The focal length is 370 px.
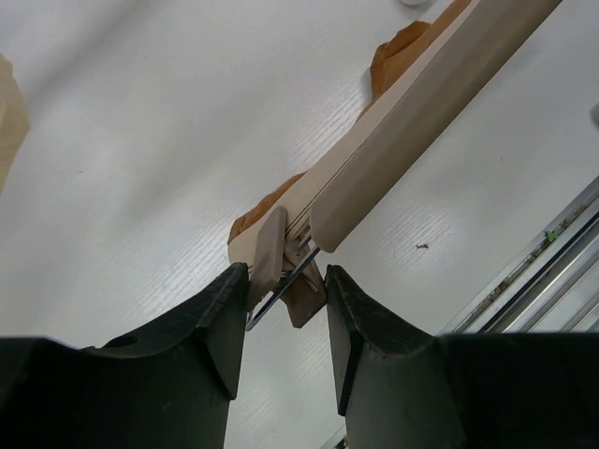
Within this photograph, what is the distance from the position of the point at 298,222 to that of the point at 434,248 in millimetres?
236

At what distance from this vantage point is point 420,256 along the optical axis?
347 mm

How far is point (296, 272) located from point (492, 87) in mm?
323

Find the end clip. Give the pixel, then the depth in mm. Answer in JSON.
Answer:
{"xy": [282, 271], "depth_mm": 141}

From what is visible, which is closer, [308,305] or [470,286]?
[308,305]

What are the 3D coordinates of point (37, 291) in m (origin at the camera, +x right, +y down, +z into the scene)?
(-0.240, 0.056, 0.328)

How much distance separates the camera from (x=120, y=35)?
1.099ft

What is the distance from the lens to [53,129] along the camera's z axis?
331mm

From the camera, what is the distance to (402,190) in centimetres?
34.7

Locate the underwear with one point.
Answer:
(257, 218)

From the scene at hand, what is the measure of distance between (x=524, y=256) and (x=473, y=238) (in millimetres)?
56

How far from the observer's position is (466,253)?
0.350 metres

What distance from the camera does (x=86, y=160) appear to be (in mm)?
332

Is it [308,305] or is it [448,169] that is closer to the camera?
[308,305]

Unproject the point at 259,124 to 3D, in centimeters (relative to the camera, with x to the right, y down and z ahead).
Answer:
(-3.9, -9.8, 34.1)

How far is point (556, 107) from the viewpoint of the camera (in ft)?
1.167

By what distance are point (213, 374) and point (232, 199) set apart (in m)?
0.261

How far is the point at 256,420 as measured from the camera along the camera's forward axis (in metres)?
0.337
